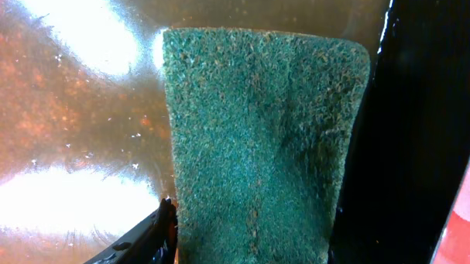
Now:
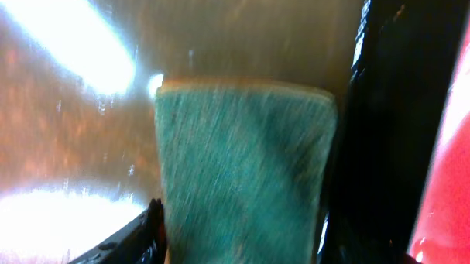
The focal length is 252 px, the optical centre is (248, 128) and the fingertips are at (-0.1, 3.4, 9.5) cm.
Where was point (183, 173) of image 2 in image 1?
[193, 126]
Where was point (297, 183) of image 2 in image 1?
[323, 139]
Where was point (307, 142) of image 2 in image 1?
[336, 92]
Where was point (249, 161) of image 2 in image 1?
[268, 116]
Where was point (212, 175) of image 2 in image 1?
[226, 131]
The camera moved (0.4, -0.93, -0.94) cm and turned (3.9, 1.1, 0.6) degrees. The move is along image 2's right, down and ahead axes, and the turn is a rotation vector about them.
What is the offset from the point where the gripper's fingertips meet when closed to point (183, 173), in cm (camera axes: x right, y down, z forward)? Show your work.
Match in image 1: (193, 126)
Lens distortion: small
Corrected for the turn = (193, 126) rotated by (-3.9, -1.1, -0.6) degrees = (188, 144)
Disparity in y = 144 - 173 = -29 px
Pixels from centre = 144 - 128 = 16 px
Depth = (focal length × move down - pixels from centre × move ahead) / disparity = (252 × (-0.93) - 16 × (-0.94)) / (-29) = (-234.36 - (-15.04)) / (-29) = -219.32 / (-29) = 7.6 cm
Right of the camera = (x - centre x) × depth / focal length = (183 - 248) × 7.6 / 252 = -2.0 cm
Down from the camera = (y - centre y) × depth / focal length = (173 - 128) × 7.6 / 252 = 1.4 cm
From the fingertips = (right, down, depth) - fingertips = (-2.0, 1.4, 7.6) - (-0.1, 3.4, 9.5) = (-1.9, -2.0, -1.9) cm
Between the fingers? no
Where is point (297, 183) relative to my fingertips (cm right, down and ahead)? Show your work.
Match in image 1: (323, 139)
Lens distortion: small
Corrected for the turn = (323, 139) rotated by (-3.9, -1.1, -0.6) degrees = (318, 155)
Disparity in y = 155 - 183 = -28 px
Pixels from centre = 155 - 128 = 27 px
Depth = (focal length × move down - pixels from centre × move ahead) / disparity = (252 × (-0.93) - 27 × (-0.94)) / (-28) = (-234.36 - (-25.38)) / (-28) = -208.98 / (-28) = 7.5 cm
Right of the camera = (x - centre x) × depth / focal length = (297 - 248) × 7.5 / 252 = 1.5 cm
Down from the camera = (y - centre y) × depth / focal length = (183 - 128) × 7.5 / 252 = 1.6 cm
From the fingertips = (right, down, depth) - fingertips = (1.5, 1.6, 7.5) - (-0.1, 3.4, 9.5) = (1.6, -1.8, -2.0) cm
Between the fingers? no
